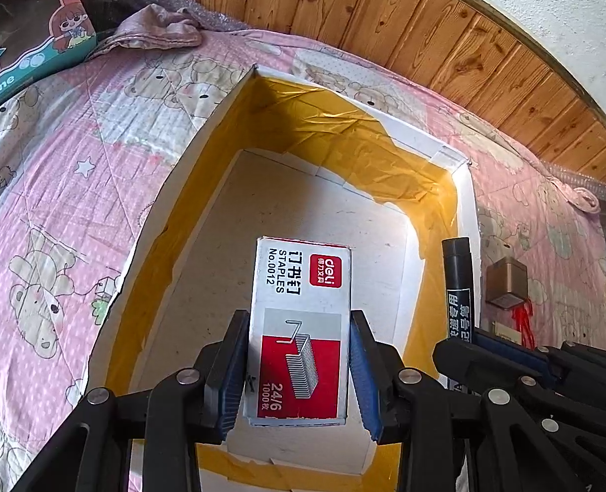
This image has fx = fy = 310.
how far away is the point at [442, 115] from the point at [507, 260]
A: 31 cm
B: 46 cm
A

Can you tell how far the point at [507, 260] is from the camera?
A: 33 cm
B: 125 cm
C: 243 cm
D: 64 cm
A

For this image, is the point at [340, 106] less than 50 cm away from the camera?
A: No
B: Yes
B

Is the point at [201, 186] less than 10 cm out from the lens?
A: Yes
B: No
B

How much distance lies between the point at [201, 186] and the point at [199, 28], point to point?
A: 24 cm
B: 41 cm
B

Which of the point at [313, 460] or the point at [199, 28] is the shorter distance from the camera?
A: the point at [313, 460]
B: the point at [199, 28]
A

